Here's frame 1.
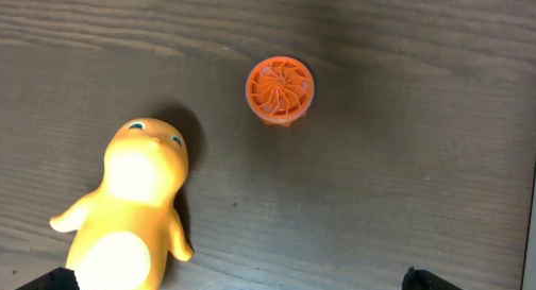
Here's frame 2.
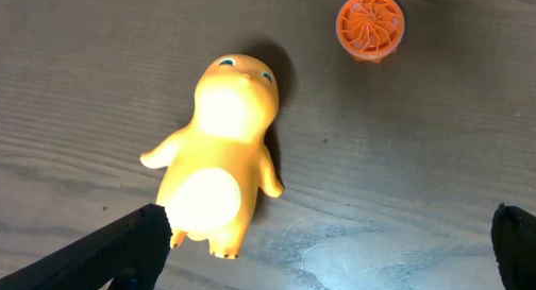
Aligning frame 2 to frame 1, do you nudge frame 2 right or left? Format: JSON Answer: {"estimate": "left"}
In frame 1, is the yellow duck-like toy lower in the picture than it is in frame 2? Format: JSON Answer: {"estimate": "yes"}
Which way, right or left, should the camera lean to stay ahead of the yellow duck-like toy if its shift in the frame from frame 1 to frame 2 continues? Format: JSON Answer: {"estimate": "right"}
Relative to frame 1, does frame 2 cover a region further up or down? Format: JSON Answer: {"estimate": "down"}
